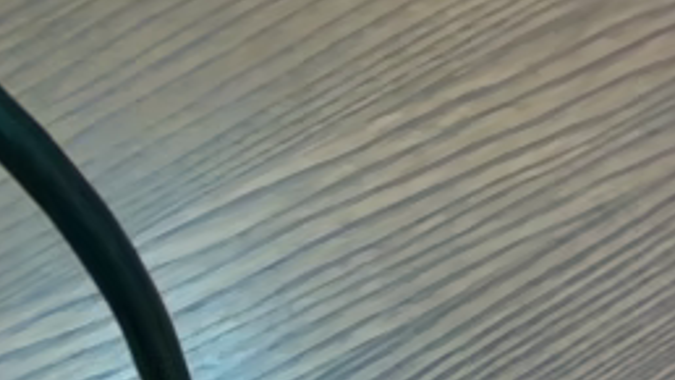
<question>Distance from camera to the spot at pixel (77, 6): does it exceed 16 centimeters? True or false?</question>
<answer>true</answer>
<question>distance camera the spot at pixel (616, 307)
Use cm.</question>
<answer>30.7 centimeters</answer>
<question>depth of the spot at pixel (419, 58)
Use cm.</question>
<answer>34.0 centimeters</answer>
<question>Tell me the distance from the viewpoint to the spot at pixel (299, 124). Use cm.</question>
<answer>32.4 centimeters</answer>
<question>Roughly how far is the spot at pixel (299, 124) from the spot at pixel (77, 6) in the actual scene (cm)?</question>
<answer>10.6 centimeters</answer>
<question>Depth reading at the spot at pixel (32, 74) (cm)?</question>
<answer>32.1 centimeters</answer>
<question>Along the viewing direction, how far away is the spot at pixel (404, 247) (cm)?</question>
<answer>30.8 centimeters</answer>
